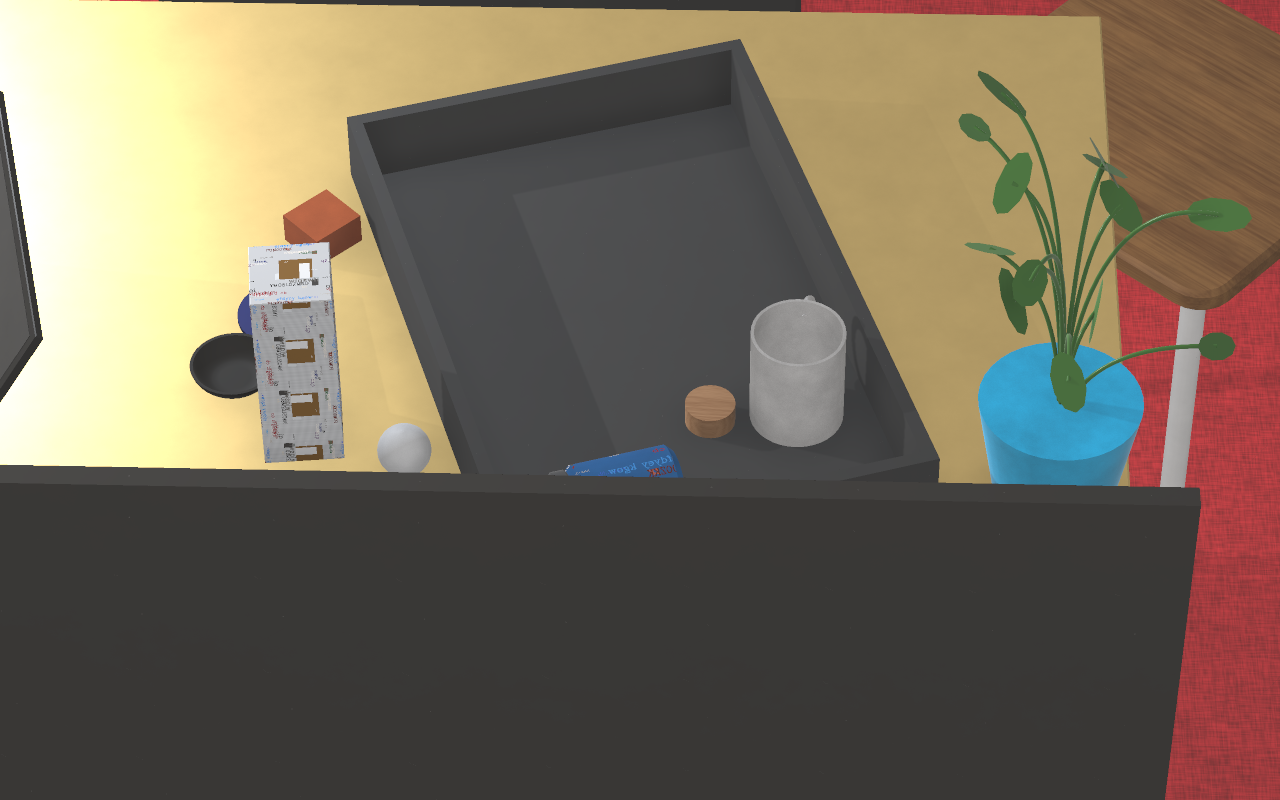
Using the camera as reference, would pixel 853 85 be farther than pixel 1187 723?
No

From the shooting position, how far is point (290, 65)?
4.42 m

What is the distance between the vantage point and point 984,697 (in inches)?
142.92

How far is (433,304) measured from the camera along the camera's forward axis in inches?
164.33

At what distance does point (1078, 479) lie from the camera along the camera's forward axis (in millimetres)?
3871

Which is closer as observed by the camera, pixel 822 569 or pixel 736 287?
pixel 822 569

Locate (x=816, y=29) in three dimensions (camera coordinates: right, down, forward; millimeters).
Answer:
(179, -377, 4455)

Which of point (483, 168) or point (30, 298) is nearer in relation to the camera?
point (30, 298)

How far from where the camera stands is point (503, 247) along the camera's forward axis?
422.8 centimetres

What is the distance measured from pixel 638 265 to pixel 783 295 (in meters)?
0.14

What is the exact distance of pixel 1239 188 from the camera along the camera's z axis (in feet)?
16.10

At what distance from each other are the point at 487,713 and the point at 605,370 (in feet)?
1.77

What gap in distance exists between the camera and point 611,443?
4043 millimetres

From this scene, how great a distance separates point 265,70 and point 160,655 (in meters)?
0.96

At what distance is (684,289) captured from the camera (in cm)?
418.6

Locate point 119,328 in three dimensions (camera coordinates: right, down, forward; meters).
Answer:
(-0.494, -0.068, 4.158)

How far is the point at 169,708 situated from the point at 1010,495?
29.18 inches
